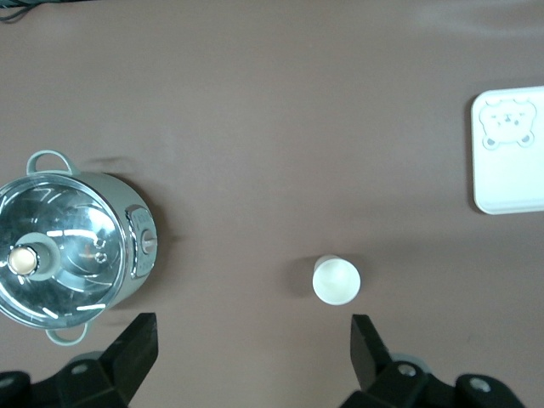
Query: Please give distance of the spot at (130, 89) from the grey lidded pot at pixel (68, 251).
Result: around 12.1 in
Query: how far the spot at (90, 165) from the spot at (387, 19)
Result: around 24.1 in
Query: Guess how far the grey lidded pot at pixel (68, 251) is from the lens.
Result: around 21.0 in
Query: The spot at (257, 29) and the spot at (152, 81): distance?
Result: around 8.5 in
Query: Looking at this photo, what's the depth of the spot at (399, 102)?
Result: around 23.6 in
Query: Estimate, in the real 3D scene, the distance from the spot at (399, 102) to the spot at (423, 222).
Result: around 8.9 in
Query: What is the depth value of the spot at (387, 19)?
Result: around 23.2 in
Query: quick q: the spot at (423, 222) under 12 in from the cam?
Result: no
